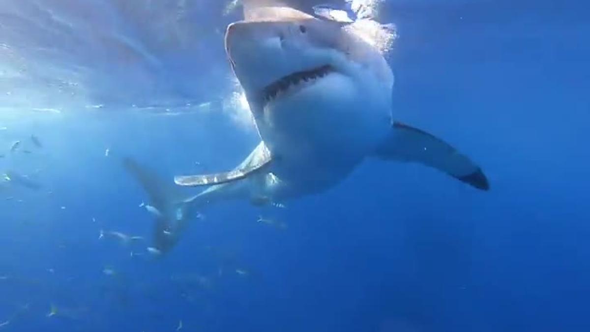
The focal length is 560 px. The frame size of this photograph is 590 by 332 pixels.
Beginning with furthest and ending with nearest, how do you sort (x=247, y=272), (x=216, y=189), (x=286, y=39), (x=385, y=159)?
(x=247, y=272) → (x=216, y=189) → (x=385, y=159) → (x=286, y=39)

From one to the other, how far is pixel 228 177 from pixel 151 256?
727cm

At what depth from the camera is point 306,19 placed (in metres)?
3.97

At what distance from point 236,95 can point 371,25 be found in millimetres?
13082

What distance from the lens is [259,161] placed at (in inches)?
226

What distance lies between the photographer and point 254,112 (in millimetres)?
4742

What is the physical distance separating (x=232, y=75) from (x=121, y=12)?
7373mm

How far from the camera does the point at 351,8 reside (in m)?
11.6

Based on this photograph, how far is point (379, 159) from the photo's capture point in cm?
752

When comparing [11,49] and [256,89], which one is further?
[11,49]

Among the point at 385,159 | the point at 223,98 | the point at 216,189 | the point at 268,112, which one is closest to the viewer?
the point at 268,112

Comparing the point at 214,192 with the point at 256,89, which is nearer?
the point at 256,89

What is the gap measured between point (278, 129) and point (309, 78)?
0.72m

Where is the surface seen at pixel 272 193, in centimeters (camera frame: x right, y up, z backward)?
(-32, -38, -773)

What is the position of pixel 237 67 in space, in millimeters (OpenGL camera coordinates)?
(-410, 703, -3979)

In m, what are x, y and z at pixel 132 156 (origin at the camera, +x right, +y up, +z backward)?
(-3.54, 0.20, -12.11)

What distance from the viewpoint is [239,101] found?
28.7m

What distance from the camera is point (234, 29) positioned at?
141 inches

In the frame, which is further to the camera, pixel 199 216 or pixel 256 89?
pixel 199 216

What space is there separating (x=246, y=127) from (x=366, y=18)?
2519 cm

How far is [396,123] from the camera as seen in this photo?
20.2 feet

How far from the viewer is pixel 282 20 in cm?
381

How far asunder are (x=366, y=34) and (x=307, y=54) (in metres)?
10.6
